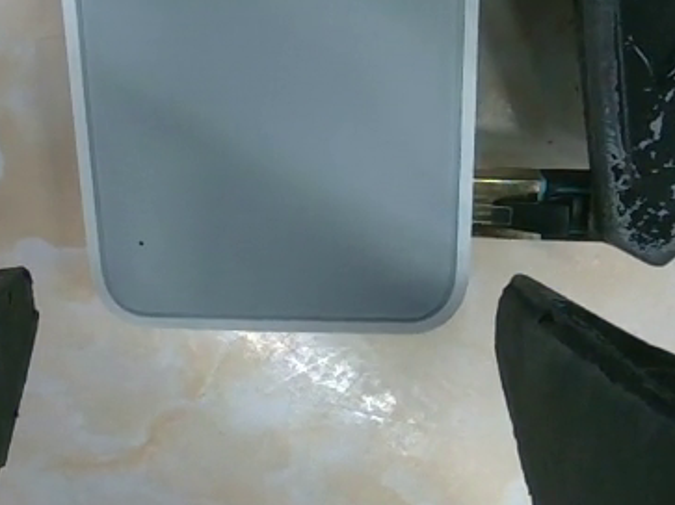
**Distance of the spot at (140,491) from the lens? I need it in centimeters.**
19.0 centimeters

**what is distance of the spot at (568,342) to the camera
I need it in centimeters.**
12.0 centimeters

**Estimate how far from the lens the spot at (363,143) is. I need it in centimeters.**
14.1 centimeters

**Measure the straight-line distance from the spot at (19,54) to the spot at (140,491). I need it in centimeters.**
10.4 centimeters

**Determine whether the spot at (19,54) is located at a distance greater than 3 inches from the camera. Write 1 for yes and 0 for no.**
1

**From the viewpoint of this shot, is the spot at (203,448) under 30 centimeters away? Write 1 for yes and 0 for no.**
1

